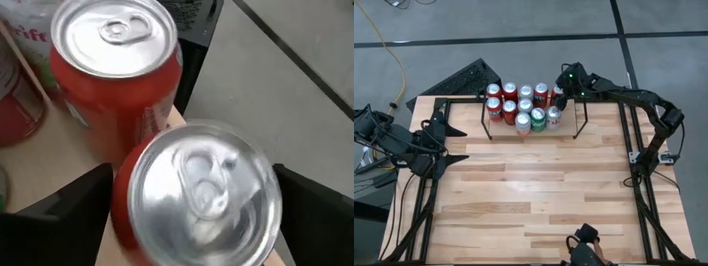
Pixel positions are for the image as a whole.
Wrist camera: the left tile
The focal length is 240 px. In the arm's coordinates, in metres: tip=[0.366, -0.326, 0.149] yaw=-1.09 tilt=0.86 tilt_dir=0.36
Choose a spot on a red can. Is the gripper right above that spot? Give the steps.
Red can: pixel (198, 200)
Where the gripper would land: (193, 175)
Error right in the image ≈ -0.005 m (as if seen from straight overhead; perspective puts the point's pixel right of the landing spot)
Error up in the image ≈ -0.016 m
Image right, in the arm's axes = (cos(yaw), sin(yaw)) = (cos(-1.09), sin(-1.09)) = (0.462, -0.887)
Image up, in the arm's axes = (-sin(yaw), cos(yaw)) = (0.887, 0.462)
Move = error right · image right + error up · image up = -0.005 · (0.462, -0.887) + (-0.016) · (0.887, 0.462) = (-0.017, -0.003) m
Target = tip + move = (0.366, -0.326) + (-0.017, -0.003) = (0.349, -0.329) m
Distance to move = √((-0.017)² + (-0.003)²) = 0.017 m
Lined up (within 0.02 m)? 0.017 < 0.02, so yes
